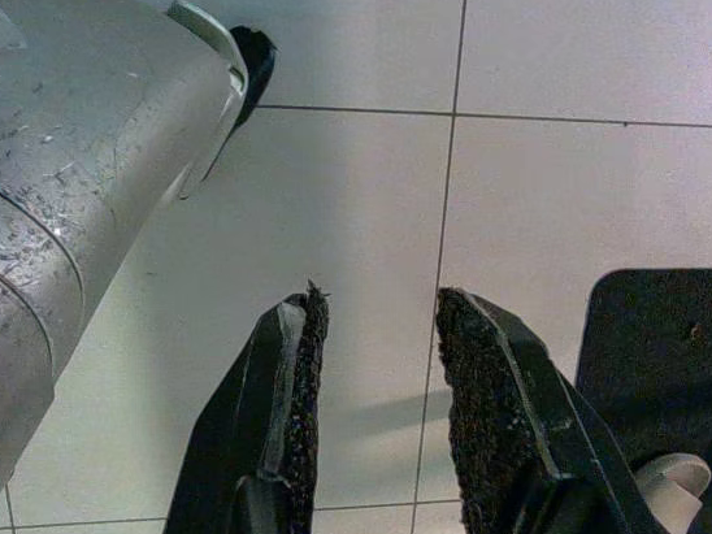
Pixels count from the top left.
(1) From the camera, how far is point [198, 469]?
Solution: 70 mm
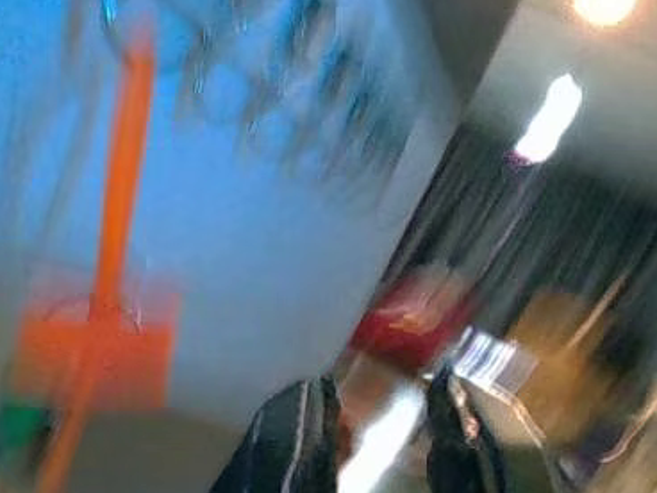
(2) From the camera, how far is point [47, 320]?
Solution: 156 mm
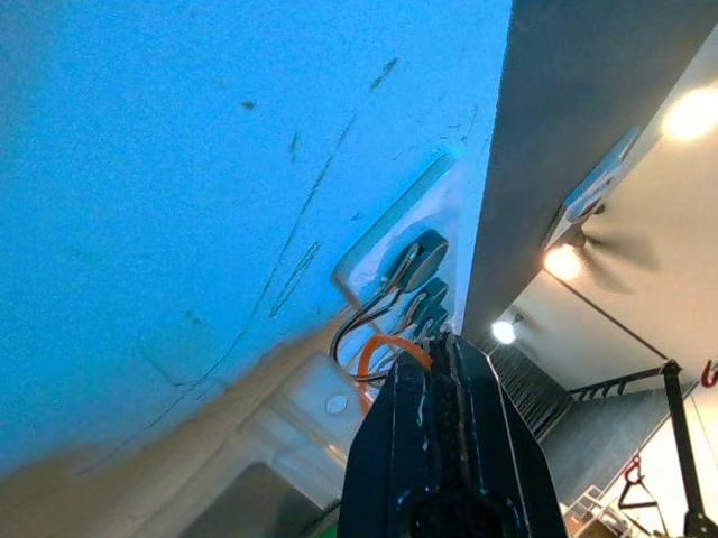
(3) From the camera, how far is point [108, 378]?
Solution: 67 mm
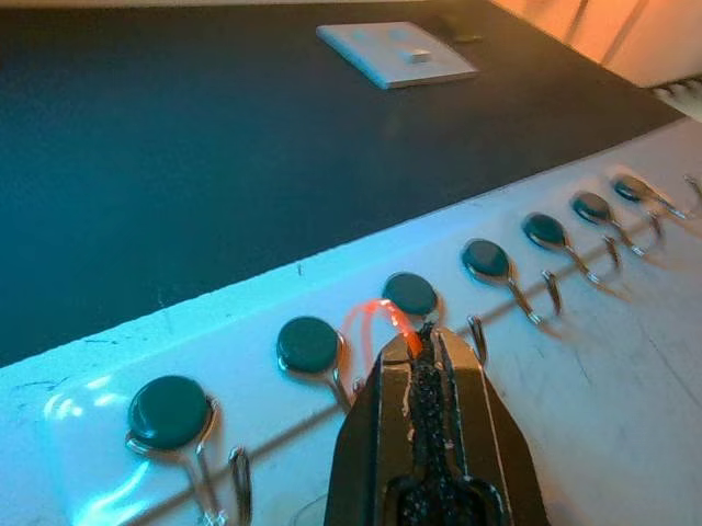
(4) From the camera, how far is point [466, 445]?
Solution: 73 mm
